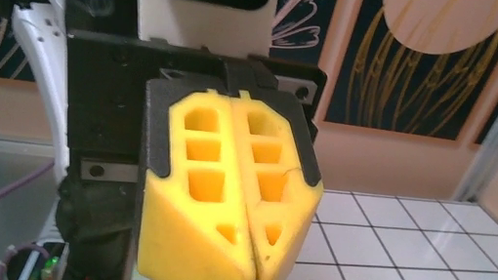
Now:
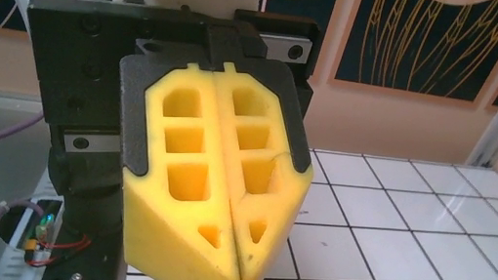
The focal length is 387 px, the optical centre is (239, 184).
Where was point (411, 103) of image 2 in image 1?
[397, 143]
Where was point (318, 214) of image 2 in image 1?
[308, 252]
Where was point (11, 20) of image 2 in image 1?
[22, 72]
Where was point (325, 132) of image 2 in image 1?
hidden
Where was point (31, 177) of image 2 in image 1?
[37, 220]
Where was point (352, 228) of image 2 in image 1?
[340, 266]
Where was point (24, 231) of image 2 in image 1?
[30, 274]
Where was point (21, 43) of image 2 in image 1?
[30, 93]
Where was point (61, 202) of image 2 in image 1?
[65, 244]
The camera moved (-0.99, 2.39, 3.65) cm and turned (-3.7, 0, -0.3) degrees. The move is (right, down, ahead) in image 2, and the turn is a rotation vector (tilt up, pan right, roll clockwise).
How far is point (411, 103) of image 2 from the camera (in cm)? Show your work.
In image 1: (397, 143)
Lens distortion: small
With the camera's turn undone = (397, 143) rotated by (3.7, 0, 0.3) degrees = (399, 118)
Disparity in y = 118 - 103 = 15 px
Pixels from centre = 118 - 184 = -66 px
Depth = (focal length × move down - pixels from centre × move ahead) / disparity = (387 × 2.39 - (-66) × 3.65) / 15 = (924.93 - (-240.9)) / 15 = 1165.83 / 15 = 77.7 cm
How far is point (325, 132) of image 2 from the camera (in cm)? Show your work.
In image 1: hidden, so can't triangulate
Depth by eye ≈ 77.5 cm
